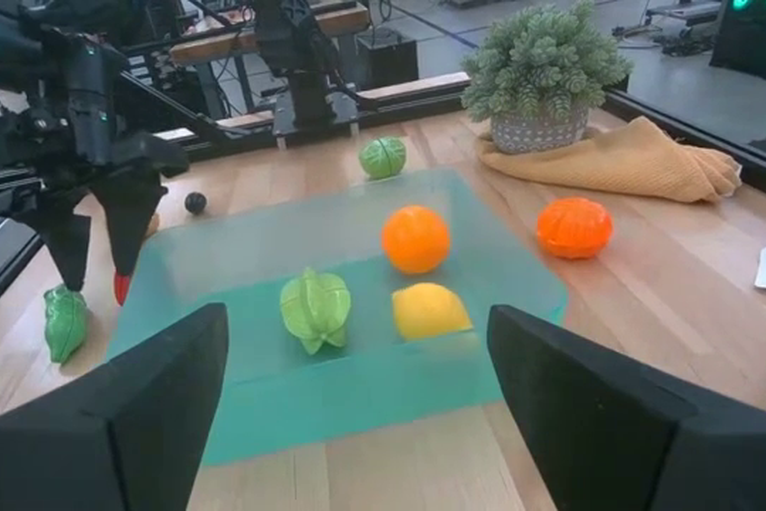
1. Is the tan cloth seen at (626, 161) further left than the gripper is? Yes or no?
no
2. What is the Euclidean distance from the gripper fingertips to the orange seen at (414, 232)?
25.0 cm
3. How far forward, along the gripper's axis, is the yellow lemon seen at (430, 312) from the tips of the jaws?
16.3 cm
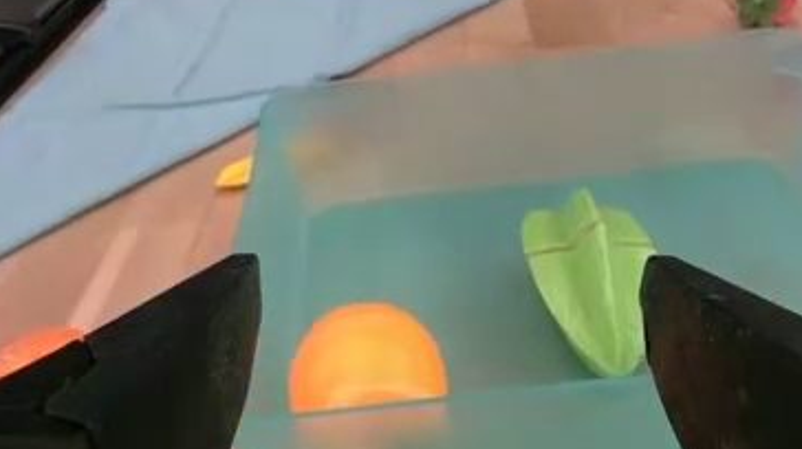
4. Is the orange ball seen at (366, 364) further left than the gripper is? Yes or no?
yes
5. How far forward, along the gripper's axis, is the orange ball seen at (366, 364) from the tips of the jaws?
9.1 cm
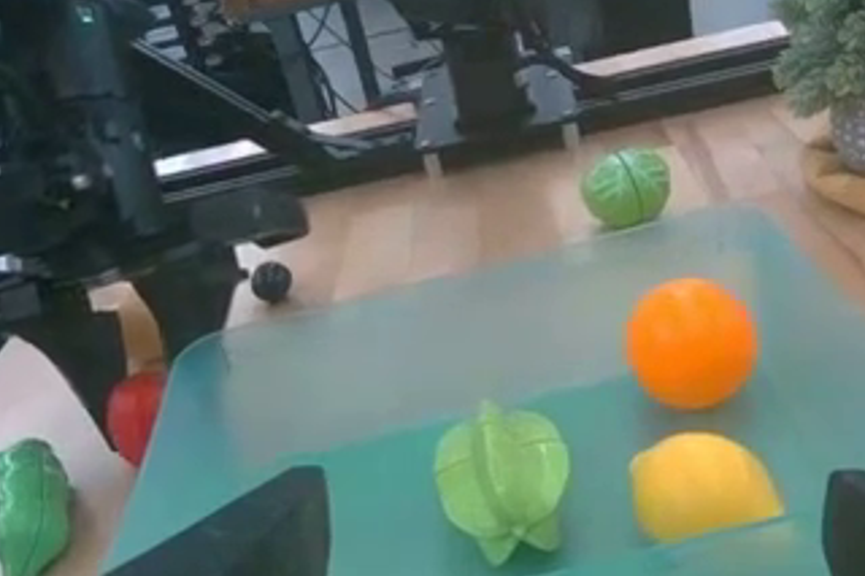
6. Is the orange seen at (690, 323) further left than the gripper is? Yes or no?
no
7. How far forward, along the gripper's axis, is the orange seen at (690, 323) from the tips of the jaws?
23.9 cm
